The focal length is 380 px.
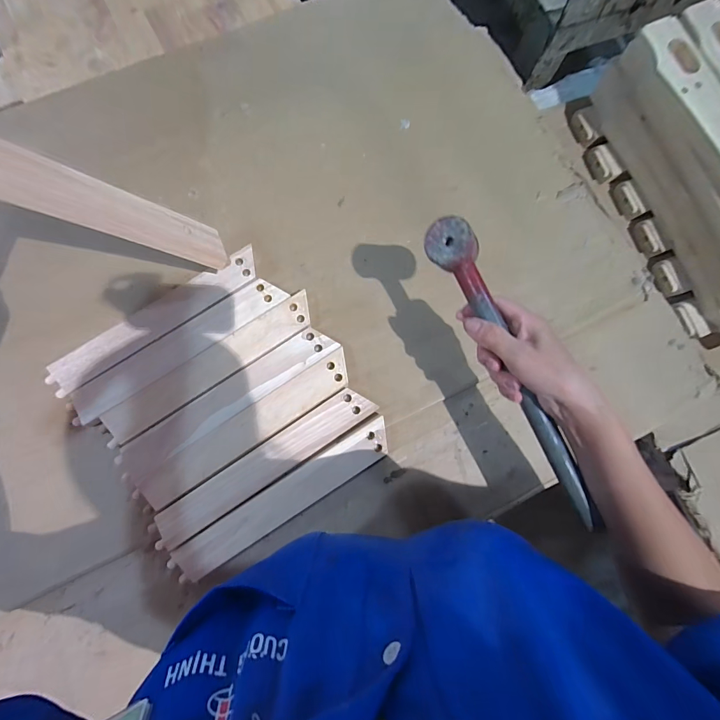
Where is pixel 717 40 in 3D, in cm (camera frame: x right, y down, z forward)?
(48.2, -43.0, 55.3)

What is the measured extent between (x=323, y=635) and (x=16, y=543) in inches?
16.85

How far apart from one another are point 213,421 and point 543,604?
36.6cm

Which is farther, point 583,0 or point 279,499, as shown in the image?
point 583,0

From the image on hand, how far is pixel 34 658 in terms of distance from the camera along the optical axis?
385 millimetres

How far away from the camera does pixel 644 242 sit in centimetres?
63.2

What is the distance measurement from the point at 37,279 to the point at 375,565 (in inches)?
21.56

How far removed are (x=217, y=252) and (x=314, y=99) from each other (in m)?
0.298

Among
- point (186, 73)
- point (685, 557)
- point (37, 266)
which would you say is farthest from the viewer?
point (186, 73)

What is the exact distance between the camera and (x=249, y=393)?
0.447 m

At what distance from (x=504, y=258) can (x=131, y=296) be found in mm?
504

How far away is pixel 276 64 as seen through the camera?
22.19 inches

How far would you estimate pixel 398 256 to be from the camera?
51.5cm

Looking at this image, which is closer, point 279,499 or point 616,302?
point 279,499

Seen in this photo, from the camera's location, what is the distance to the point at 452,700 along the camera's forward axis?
16.5 centimetres

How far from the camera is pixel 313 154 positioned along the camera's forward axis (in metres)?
0.539

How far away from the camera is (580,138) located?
0.674 m

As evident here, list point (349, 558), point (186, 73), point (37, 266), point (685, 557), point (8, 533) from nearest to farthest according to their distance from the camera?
1. point (349, 558)
2. point (685, 557)
3. point (8, 533)
4. point (37, 266)
5. point (186, 73)

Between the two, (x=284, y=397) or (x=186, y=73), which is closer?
(x=284, y=397)

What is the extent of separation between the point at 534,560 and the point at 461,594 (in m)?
0.058

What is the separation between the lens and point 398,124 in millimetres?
549

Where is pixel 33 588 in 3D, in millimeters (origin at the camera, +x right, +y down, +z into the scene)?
(-370, 259, 400)

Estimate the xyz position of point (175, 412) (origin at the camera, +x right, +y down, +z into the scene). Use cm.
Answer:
(-22.0, 6.4, 43.8)
